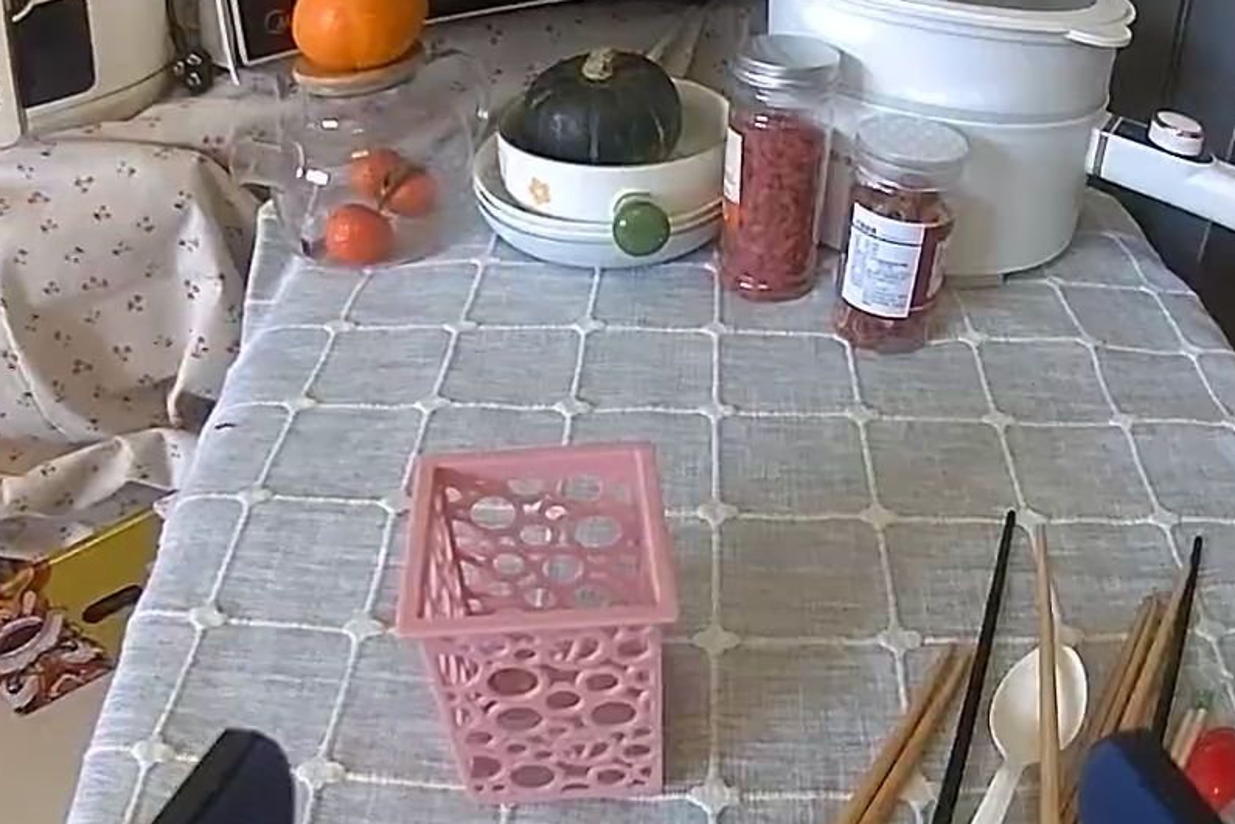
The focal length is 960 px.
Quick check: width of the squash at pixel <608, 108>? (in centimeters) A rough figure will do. Somewhere near 10 cm.
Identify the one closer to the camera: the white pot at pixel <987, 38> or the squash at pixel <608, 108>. The white pot sits closer.
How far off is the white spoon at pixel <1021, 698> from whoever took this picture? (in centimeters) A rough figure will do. Looks like 34 cm.
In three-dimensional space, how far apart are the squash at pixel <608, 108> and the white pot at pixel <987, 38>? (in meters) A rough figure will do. It's about 0.22 m.
